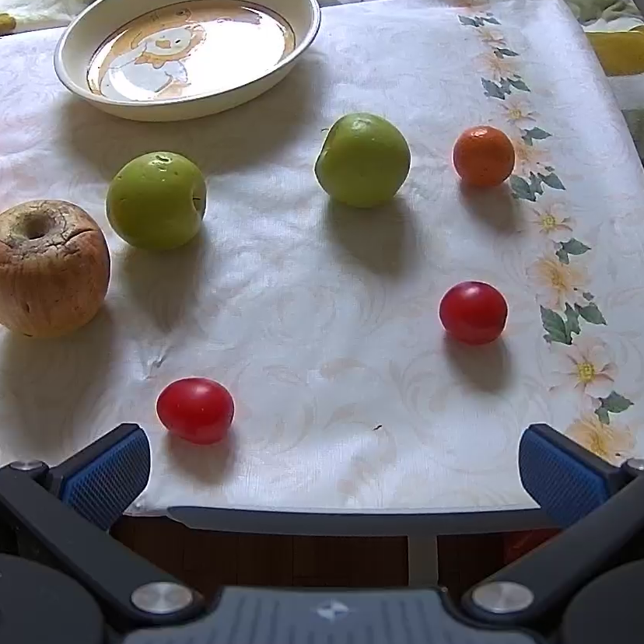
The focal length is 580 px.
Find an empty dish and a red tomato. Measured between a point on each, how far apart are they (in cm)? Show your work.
Empty dish: at (190, 42), depth ~ 41.4 cm
Red tomato: at (197, 411), depth ~ 24.0 cm
Gap in the image plane ~ 25.1 cm
Depth gap = 41.4 - 24.0 = 17.4 cm
Total distance = sqrt(gap in the image plane**2 + depth gap**2) = sqrt(25.1**2 + 17.4**2) = 30.5 cm
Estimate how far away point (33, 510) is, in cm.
7.2
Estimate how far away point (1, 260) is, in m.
0.235
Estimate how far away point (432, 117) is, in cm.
37.4
